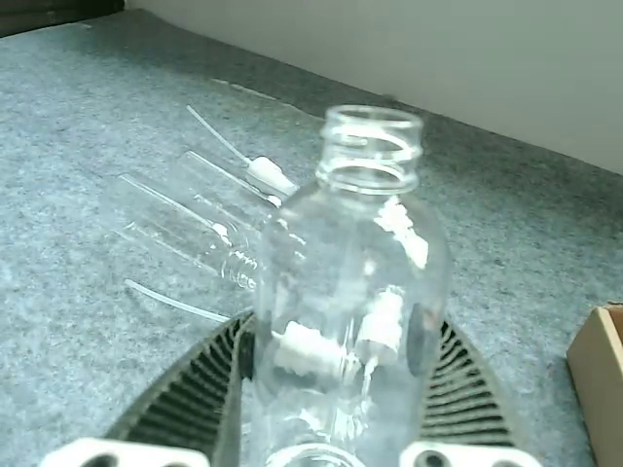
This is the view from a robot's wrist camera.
Of pixel (357, 430) and pixel (586, 120), which has the smaller depth? Tell me briefly. Of the two, pixel (357, 430) and pixel (586, 120), the one nearest the camera is pixel (357, 430).
Of pixel (298, 104) and pixel (227, 139), which has the smaller depth? Tell me briefly. Of the two, pixel (298, 104) and pixel (227, 139), the one nearest the camera is pixel (227, 139).
Of pixel (365, 407) and pixel (194, 147), which has the smaller depth? Tell me briefly. Of the two, pixel (365, 407) and pixel (194, 147), the one nearest the camera is pixel (365, 407).
What's the distance from my viewpoint to pixel (188, 415)? Use cm. Tell me briefly. Looking through the camera, pixel (188, 415) is about 9cm away.
how far apart pixel (365, 407) and pixel (227, 139)
Use cm. Tell me briefly. The segment joining pixel (365, 407) and pixel (227, 139) has a length of 33cm.
How far does pixel (194, 147) sit from pixel (586, 120)? Use cm. Tell me briefly. distance from pixel (586, 120) to pixel (194, 147) is roughly 35cm
